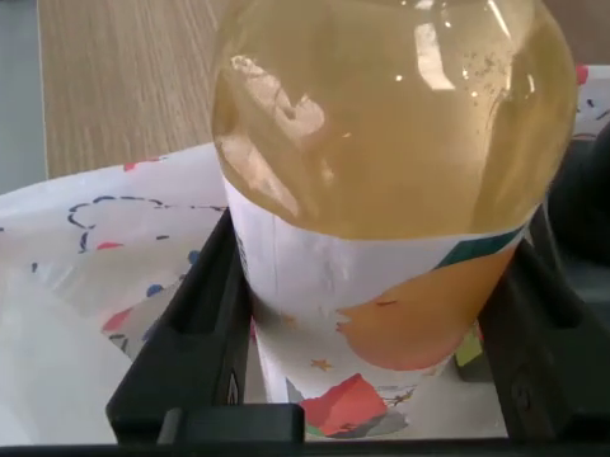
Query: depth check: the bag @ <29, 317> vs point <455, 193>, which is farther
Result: the bag @ <29, 317>
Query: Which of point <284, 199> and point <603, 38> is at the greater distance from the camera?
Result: point <603, 38>
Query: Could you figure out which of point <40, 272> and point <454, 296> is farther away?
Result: point <40, 272>
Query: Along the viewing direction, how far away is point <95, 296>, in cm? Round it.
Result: 16 cm
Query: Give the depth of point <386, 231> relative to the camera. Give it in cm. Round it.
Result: 7 cm
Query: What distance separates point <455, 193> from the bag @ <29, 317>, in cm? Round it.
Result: 14 cm
